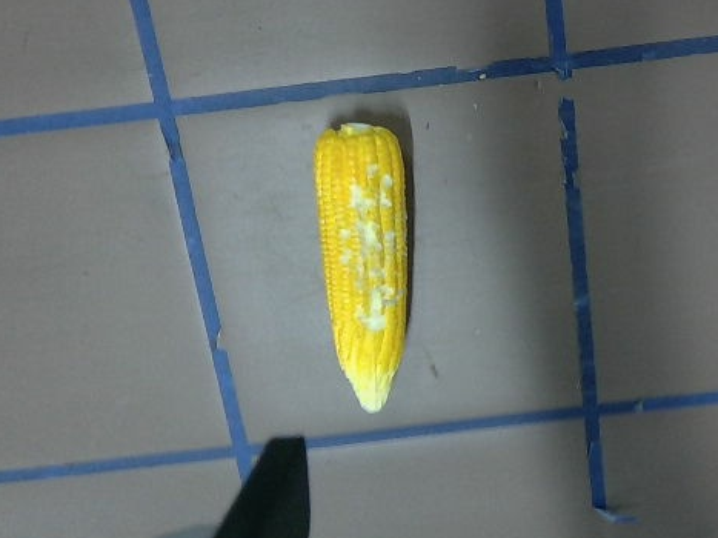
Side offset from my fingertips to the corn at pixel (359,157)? 7.2 cm to the left.
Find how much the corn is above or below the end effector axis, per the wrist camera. 5.2 cm up.
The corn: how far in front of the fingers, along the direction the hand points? About 23.7 cm.
